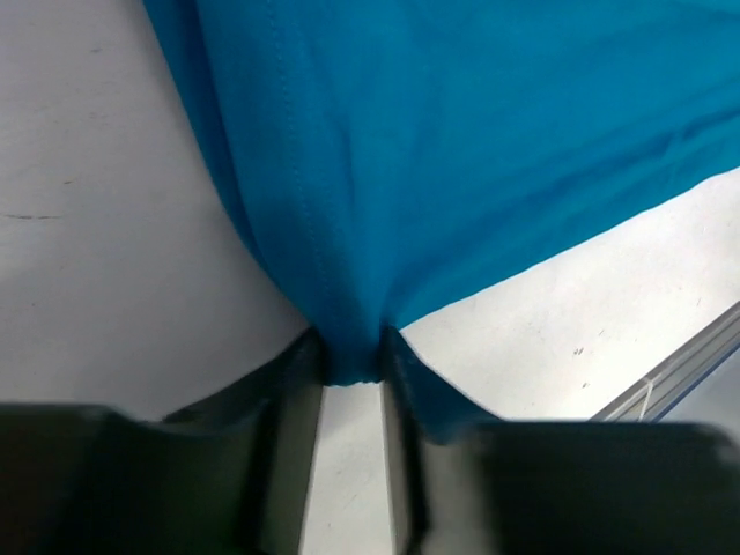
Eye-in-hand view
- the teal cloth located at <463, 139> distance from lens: 0.149 m
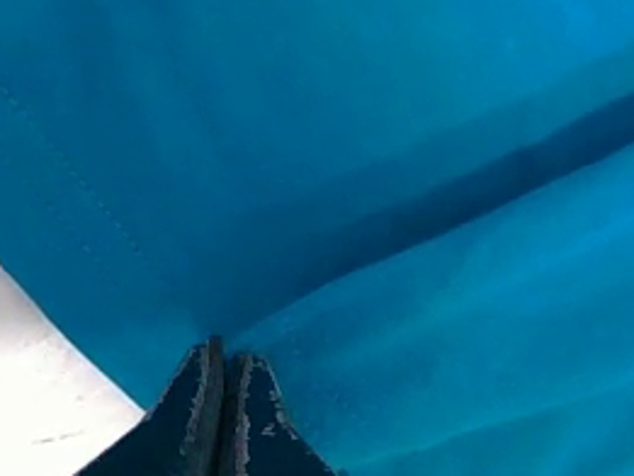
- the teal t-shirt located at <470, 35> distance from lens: 0.167 m
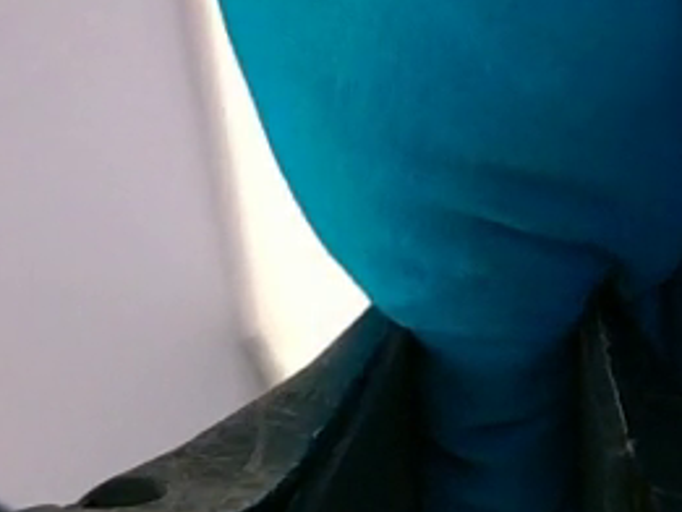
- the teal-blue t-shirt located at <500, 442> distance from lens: 0.126 m
